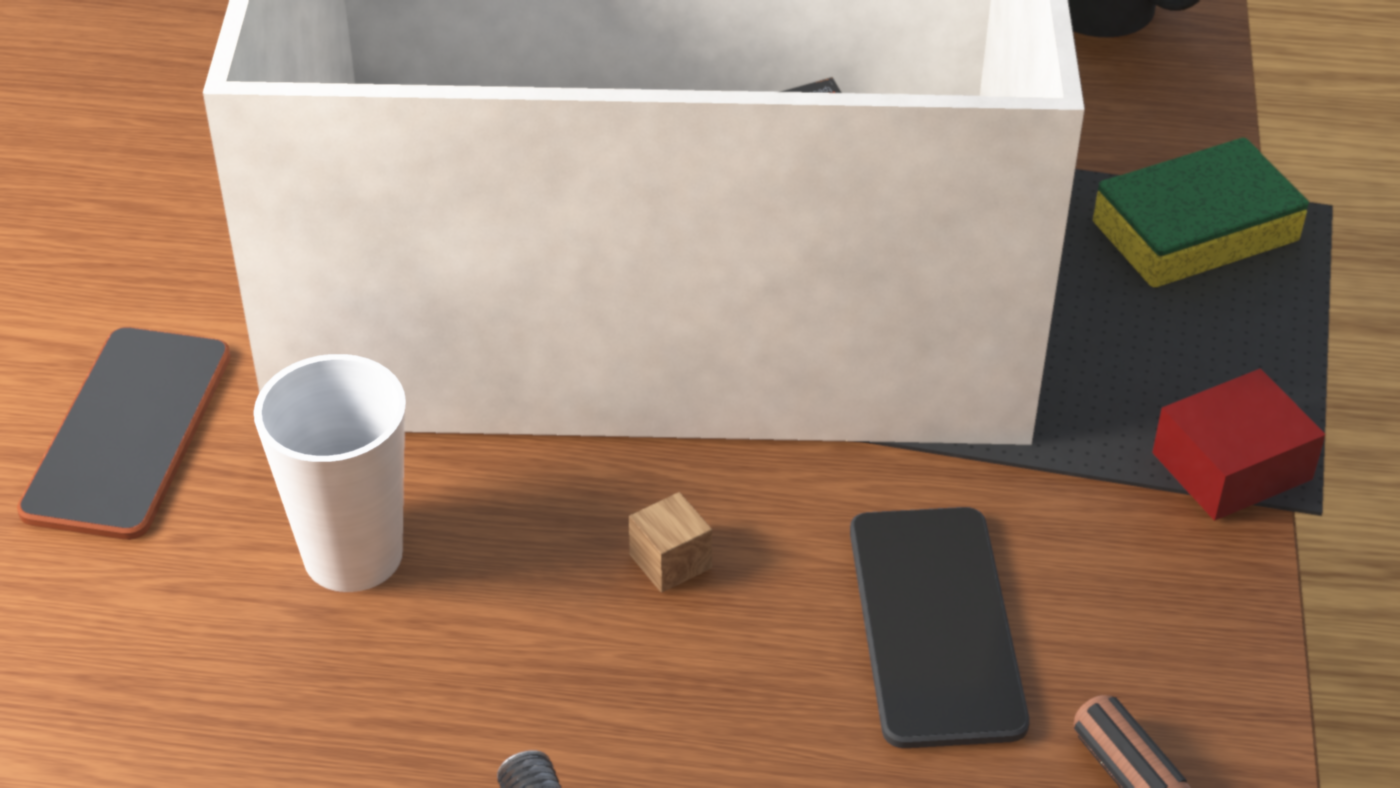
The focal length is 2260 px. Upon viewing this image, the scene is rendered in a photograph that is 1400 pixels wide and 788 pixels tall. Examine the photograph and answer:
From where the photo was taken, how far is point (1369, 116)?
288.3 centimetres

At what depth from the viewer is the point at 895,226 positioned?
1077 millimetres

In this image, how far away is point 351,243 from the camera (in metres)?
1.09

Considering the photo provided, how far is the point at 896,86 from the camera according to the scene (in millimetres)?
1381

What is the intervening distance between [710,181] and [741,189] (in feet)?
0.05

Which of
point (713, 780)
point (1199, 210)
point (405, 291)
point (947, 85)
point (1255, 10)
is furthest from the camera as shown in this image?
point (1255, 10)

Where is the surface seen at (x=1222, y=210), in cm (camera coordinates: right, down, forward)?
(29.3, -10.3, 126.8)

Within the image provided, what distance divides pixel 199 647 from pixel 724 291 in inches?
12.05

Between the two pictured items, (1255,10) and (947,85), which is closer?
(947,85)

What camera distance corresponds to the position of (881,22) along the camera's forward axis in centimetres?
134.7

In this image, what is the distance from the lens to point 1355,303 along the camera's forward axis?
2.64 meters

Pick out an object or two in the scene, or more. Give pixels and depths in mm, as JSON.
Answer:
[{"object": "phone", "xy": [125, 434], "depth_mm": 1175}, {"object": "sponge", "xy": [1199, 211], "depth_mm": 1267}]

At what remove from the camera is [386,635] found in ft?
3.59

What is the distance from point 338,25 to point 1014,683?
22.35 inches

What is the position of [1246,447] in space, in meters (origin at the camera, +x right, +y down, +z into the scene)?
(0.274, 0.027, 1.134)

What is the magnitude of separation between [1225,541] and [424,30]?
1.853 ft

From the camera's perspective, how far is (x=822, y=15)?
134.5 centimetres

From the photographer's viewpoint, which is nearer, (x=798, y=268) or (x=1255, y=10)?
(x=798, y=268)
